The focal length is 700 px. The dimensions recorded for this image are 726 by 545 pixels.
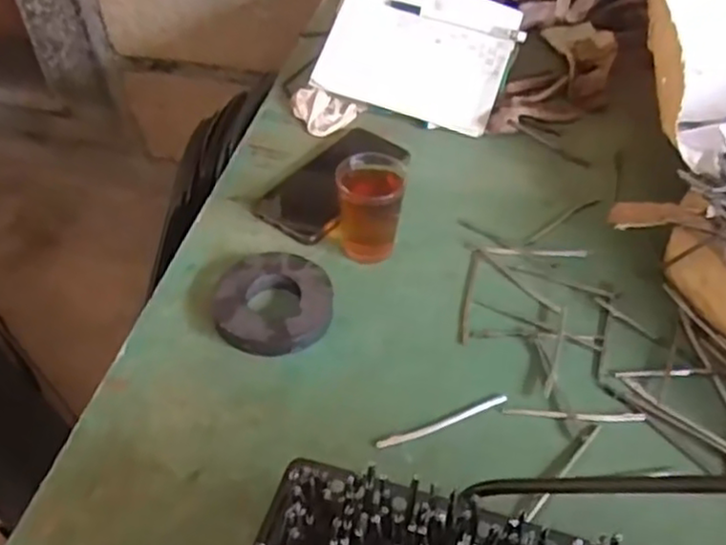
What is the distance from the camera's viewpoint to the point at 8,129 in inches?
64.55

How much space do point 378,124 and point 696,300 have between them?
1.198 feet

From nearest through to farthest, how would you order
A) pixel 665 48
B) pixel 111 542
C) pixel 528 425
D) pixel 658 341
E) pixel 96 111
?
pixel 111 542, pixel 528 425, pixel 658 341, pixel 665 48, pixel 96 111

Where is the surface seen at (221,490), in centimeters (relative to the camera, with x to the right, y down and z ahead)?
(-9.6, 14.7, 47.6)

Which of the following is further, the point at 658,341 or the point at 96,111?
the point at 96,111

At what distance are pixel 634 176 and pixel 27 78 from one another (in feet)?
5.767

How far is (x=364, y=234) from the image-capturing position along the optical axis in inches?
23.33

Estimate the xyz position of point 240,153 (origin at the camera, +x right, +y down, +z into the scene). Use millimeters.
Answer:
(-127, -123, 726)

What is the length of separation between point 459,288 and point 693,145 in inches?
9.94

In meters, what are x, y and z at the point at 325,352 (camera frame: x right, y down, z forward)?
(-0.029, 0.062, 0.549)

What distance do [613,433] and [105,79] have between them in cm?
125.3

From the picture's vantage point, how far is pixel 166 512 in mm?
462

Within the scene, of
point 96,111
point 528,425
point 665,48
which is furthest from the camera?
point 96,111

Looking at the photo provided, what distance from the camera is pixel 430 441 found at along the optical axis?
499 millimetres

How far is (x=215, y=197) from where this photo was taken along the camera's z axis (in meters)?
0.677

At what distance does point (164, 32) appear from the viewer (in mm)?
1270

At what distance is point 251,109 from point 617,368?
0.460 meters

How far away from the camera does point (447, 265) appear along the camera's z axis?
2.027 ft

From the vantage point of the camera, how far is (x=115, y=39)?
51.63 inches

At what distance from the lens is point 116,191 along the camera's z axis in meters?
1.530

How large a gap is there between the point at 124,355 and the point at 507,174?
0.400 metres

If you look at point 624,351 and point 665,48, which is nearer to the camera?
point 624,351

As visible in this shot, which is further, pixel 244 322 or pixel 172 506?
pixel 244 322
